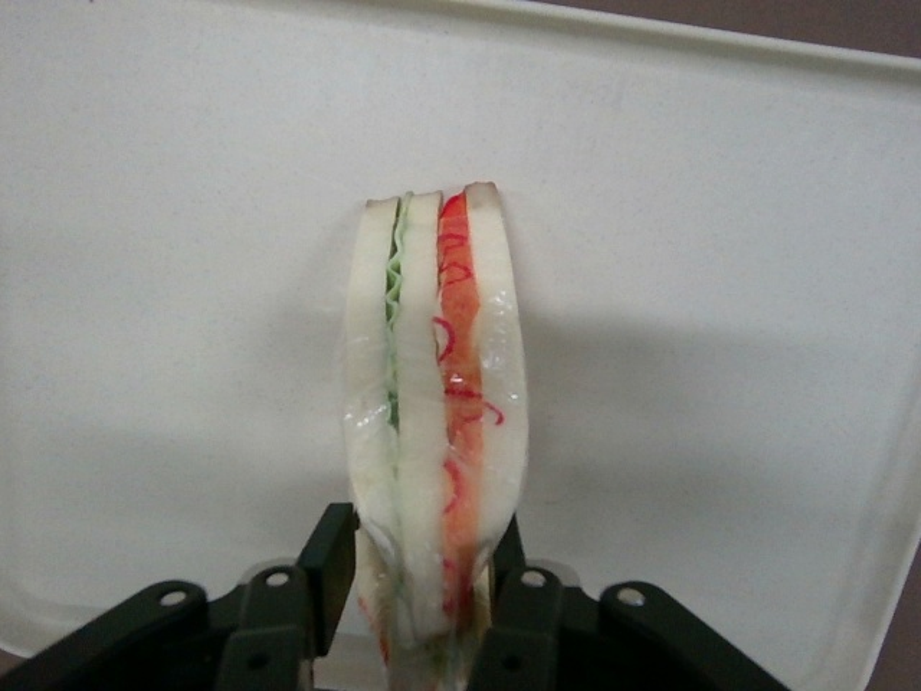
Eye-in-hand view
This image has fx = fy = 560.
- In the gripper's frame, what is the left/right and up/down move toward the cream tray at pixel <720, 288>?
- 10.7 centimetres to the right, then 6.8 centimetres up
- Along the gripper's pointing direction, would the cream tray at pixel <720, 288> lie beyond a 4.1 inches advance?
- no
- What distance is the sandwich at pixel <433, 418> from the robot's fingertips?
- approx. 4.0 centimetres
